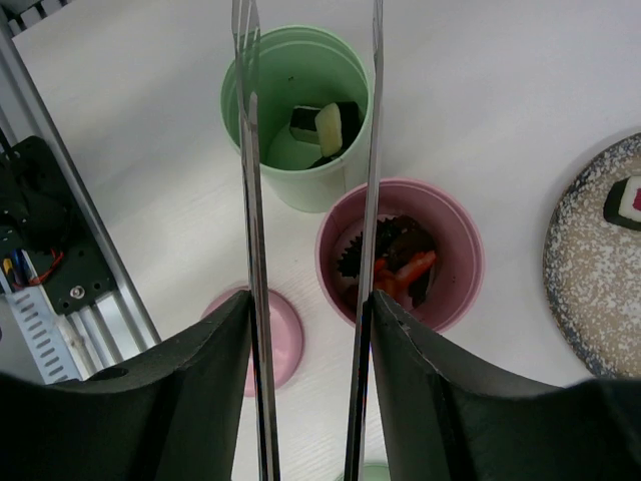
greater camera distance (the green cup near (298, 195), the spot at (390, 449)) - the green cup near (298, 195)
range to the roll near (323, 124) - 34.0 cm
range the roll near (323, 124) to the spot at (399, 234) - 12.2 cm
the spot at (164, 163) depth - 42.7 cm
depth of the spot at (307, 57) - 29.0 cm
